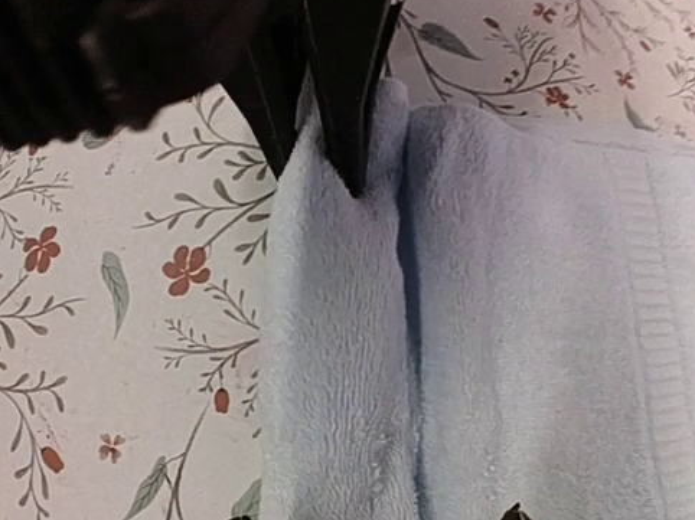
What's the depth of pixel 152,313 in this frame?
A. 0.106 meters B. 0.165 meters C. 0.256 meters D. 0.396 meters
B.
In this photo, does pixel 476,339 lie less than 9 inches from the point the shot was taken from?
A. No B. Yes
B.
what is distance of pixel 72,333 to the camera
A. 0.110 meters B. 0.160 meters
B.
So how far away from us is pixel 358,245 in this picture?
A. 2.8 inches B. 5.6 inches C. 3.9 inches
B.
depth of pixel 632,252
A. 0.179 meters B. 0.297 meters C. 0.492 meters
A.
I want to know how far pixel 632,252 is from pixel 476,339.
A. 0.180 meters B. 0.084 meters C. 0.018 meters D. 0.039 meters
B.
